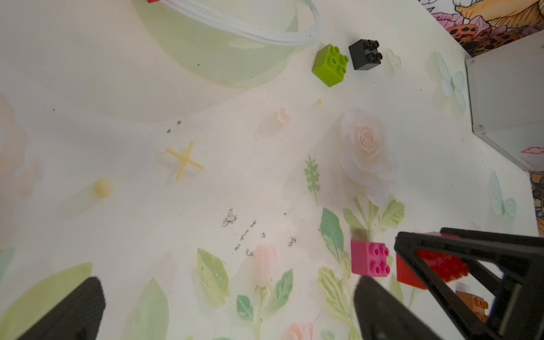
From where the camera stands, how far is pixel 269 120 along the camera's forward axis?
0.262 meters

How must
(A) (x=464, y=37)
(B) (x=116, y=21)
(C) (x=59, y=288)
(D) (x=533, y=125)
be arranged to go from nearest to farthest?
(C) (x=59, y=288), (B) (x=116, y=21), (D) (x=533, y=125), (A) (x=464, y=37)

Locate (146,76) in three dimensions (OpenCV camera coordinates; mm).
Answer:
(-101, -70, 191)

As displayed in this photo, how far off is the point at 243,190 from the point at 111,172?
0.356 ft

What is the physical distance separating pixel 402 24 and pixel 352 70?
0.189 meters

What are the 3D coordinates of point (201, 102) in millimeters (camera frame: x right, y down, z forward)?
(-62, -55, 218)

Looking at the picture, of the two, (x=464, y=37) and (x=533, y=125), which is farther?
(x=464, y=37)

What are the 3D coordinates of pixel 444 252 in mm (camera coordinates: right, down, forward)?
(115, 51, 204)

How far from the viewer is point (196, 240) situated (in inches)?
7.92

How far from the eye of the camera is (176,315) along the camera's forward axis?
0.187 metres

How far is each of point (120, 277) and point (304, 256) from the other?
0.164 m

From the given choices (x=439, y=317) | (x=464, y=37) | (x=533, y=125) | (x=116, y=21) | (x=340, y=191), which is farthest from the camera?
(x=464, y=37)

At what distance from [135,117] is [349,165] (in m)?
0.242

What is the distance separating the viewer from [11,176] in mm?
135

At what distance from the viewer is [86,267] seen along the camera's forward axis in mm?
155

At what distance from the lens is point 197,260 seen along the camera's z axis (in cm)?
20.0

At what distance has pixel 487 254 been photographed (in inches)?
7.22

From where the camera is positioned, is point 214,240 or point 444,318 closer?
point 214,240

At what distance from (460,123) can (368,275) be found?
1.264 ft

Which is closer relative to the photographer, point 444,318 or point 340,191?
point 340,191

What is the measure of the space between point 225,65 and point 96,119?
0.405 feet

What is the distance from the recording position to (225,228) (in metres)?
0.218

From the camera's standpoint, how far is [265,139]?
10.07 inches
